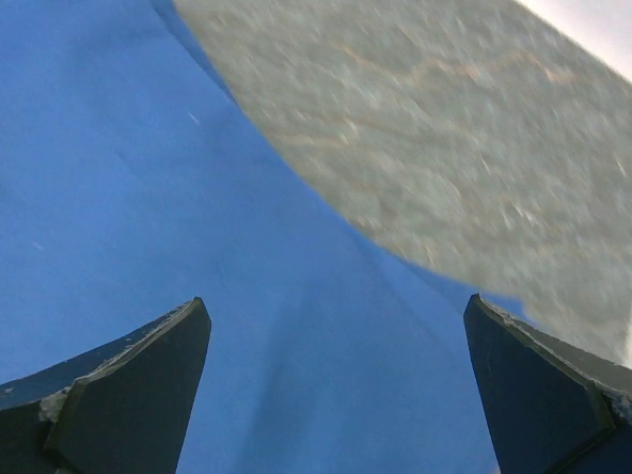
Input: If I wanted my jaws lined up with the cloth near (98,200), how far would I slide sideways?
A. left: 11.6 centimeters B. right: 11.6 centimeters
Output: A
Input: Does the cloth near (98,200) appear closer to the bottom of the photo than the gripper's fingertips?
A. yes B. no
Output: B
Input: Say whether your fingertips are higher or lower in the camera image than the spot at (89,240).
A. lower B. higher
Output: A
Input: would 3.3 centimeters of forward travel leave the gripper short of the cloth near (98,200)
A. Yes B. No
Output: A
